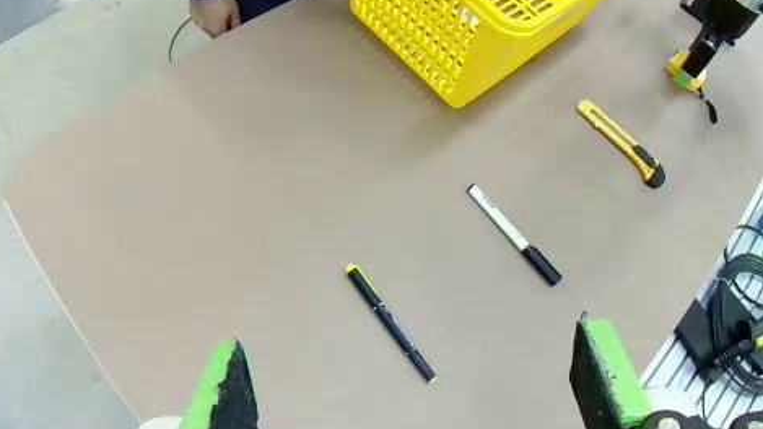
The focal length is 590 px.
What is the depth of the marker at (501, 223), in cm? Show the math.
True size ≈ 13.7 cm
Edges: (468, 188), (558, 282)
Size in pixels = √((558 - 468)² + (282 - 188)²) = 130 px
Depth = focal length · true size / size in pixels = 590 · 13.7 / 130 = 62.2 cm
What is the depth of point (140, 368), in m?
0.472
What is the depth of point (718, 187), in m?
0.693
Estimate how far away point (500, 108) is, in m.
0.682
